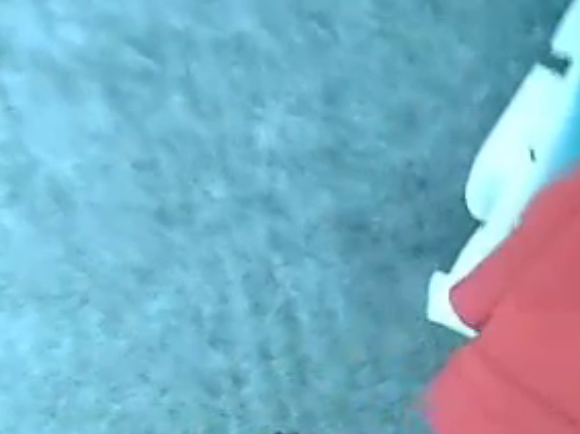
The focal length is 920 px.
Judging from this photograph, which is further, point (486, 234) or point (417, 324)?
point (417, 324)

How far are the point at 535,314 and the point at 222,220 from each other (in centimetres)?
9.8

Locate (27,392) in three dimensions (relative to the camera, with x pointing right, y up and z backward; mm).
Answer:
(-67, -45, -241)

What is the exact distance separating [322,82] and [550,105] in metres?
0.053

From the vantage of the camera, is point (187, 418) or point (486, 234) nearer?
point (486, 234)

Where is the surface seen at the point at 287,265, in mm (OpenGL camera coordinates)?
(-1, -12, -227)

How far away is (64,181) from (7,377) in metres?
0.055

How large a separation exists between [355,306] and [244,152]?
4.6cm

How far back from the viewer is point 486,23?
20.8 cm

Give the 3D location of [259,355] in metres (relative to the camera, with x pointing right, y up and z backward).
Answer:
(-0.008, -0.035, -0.234)

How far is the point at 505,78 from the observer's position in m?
0.211

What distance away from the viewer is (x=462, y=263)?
0.200 meters

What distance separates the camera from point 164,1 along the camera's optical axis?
0.213 m

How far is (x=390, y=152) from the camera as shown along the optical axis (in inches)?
8.59

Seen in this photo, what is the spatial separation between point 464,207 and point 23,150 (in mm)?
104

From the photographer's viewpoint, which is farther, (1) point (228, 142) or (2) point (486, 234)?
(1) point (228, 142)

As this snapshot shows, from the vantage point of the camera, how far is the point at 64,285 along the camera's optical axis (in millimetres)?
233

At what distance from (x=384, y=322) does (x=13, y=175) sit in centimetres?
9.5

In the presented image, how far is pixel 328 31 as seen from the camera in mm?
212

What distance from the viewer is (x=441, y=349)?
23.0cm

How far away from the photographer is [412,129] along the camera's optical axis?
21.6 centimetres
